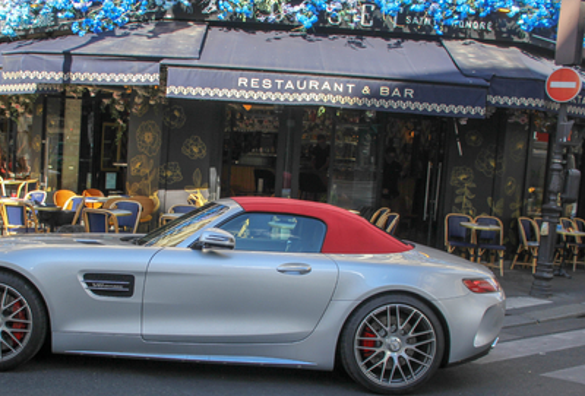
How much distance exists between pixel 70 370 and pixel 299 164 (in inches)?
330

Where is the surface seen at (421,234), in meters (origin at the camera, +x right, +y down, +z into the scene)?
(2.46, 0.71, 13.75)

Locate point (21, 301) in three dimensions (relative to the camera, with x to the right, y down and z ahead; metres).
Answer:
(-1.88, 0.72, 4.70)

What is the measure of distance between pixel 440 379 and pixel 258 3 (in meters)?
8.11

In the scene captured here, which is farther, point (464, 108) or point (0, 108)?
point (0, 108)

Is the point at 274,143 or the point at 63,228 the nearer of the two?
the point at 63,228

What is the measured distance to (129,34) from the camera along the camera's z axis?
11618 millimetres

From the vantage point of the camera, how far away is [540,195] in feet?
46.2

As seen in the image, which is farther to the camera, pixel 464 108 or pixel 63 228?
pixel 464 108

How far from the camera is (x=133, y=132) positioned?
12382 mm

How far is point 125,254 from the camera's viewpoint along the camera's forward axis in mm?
4876

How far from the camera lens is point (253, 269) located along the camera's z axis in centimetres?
490

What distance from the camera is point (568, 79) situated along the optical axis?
31.4 ft

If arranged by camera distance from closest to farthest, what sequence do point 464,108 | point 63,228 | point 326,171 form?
point 63,228 < point 464,108 < point 326,171

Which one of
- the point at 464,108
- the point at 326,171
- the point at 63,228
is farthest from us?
the point at 326,171

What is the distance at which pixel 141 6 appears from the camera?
12.1 metres

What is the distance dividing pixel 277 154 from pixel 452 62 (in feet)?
10.9

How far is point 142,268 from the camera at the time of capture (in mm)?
4809

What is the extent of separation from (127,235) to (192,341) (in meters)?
1.29

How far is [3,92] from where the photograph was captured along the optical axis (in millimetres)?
10889

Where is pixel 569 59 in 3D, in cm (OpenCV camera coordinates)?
(362, -181, 978)

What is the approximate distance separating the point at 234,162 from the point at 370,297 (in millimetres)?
7989

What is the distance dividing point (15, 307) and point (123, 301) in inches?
29.9
